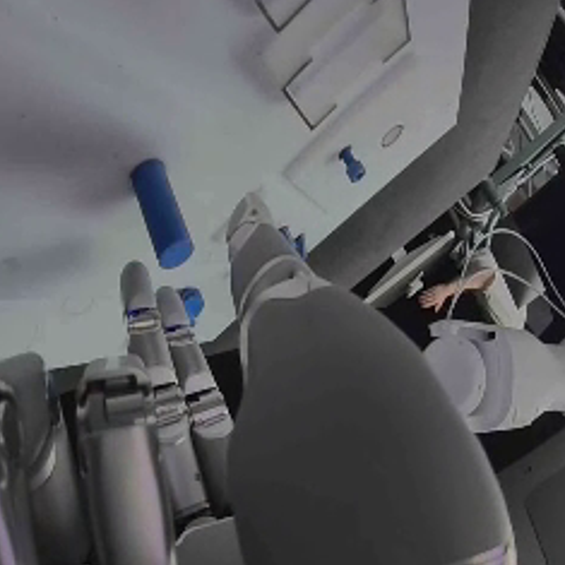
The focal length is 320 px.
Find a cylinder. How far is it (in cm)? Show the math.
Pixel: (171, 239)
Endpoints: (143, 164), (180, 264)
Span in pixels = √((180 - 143)² + (264 - 164)²) = 107 px
Actual span ≈ 4.2 cm
Distance from the camera = focal length · actual span / span in pixels = 320 · 4.2 / 107 = 12.6 cm
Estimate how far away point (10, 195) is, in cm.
10.3
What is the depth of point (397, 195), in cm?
40.1
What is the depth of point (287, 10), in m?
0.104
